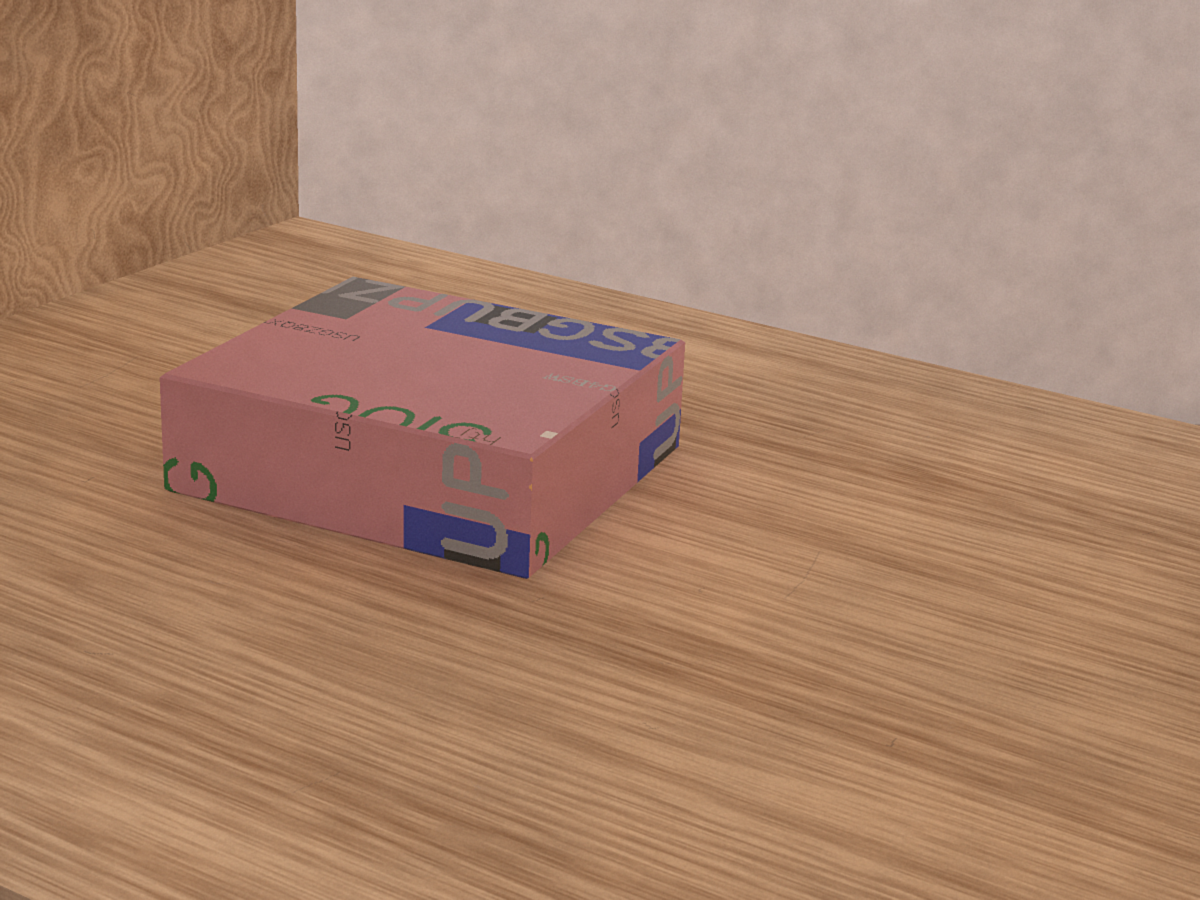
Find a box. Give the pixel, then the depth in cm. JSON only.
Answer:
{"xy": [425, 422], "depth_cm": 41.4}

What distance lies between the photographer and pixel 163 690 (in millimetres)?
365

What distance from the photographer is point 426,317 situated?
47.2 cm

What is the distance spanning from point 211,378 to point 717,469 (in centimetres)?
11.5

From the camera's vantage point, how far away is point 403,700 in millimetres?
366

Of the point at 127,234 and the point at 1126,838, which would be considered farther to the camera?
the point at 127,234

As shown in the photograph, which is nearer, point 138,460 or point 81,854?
point 81,854

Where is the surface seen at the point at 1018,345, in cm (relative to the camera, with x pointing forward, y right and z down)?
(326.6, 66.1, -16.5)

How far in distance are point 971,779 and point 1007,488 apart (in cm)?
12.8

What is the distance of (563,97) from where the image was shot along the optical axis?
10.276 ft

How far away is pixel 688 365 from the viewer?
0.53 m

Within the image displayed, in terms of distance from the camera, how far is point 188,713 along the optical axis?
1.175 feet

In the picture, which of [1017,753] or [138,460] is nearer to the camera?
[1017,753]

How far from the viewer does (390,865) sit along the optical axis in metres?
0.32

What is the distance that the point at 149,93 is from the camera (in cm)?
56.6

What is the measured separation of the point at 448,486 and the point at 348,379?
0.04 meters

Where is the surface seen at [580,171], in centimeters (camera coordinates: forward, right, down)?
(317.6, -3.0, -42.8)

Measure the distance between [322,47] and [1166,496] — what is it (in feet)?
9.10
